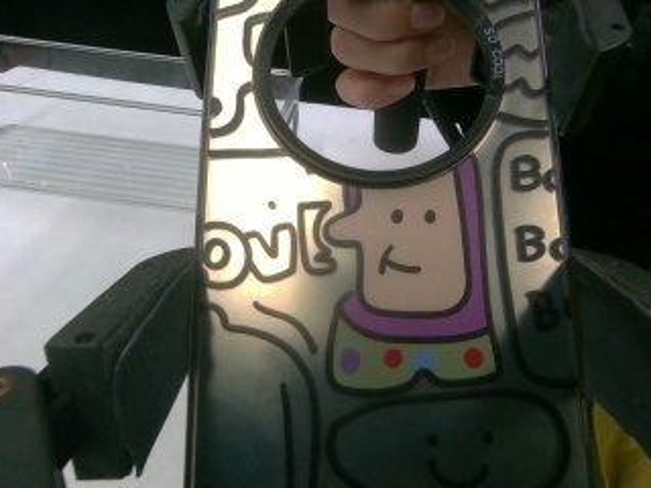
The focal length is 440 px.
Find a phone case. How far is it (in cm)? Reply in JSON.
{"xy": [385, 373], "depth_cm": 7.7}
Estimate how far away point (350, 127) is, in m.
0.458
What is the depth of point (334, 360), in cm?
7.7
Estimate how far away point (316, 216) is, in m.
0.082
